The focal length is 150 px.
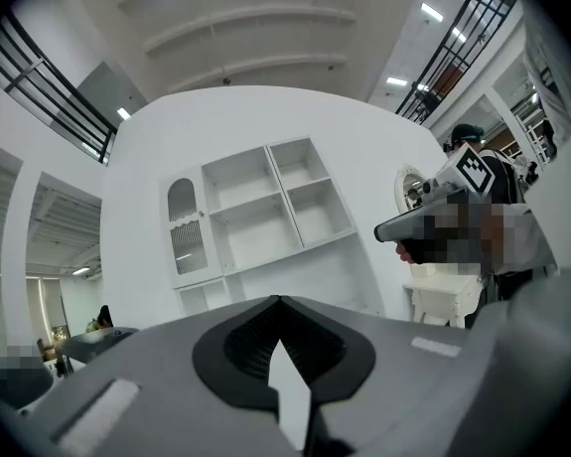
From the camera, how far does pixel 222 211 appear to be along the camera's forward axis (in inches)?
28.74

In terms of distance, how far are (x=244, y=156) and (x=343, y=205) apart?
24.79 inches

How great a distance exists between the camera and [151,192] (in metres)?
0.948

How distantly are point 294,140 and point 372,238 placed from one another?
2.715 feet

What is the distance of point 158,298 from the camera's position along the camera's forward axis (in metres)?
0.801

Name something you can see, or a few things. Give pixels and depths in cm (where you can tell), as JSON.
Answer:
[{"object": "arched door", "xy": [185, 234], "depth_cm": 67.8}, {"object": "shelves", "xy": [282, 211]}]

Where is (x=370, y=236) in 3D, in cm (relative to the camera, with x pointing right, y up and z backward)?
(59.3, -6.0, -97.0)

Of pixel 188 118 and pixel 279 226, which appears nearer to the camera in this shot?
pixel 279 226

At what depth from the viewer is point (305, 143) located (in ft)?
2.850

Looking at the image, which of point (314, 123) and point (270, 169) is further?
point (314, 123)

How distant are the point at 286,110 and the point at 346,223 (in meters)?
1.165

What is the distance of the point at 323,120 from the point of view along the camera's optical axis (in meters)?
1.159

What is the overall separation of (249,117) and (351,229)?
125.0 cm

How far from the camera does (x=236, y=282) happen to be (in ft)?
2.592

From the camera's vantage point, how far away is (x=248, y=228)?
0.939 m

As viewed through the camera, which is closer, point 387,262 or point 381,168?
point 387,262

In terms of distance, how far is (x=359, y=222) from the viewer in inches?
38.81

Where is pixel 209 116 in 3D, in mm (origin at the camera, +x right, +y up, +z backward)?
(-717, 1071, -1120)
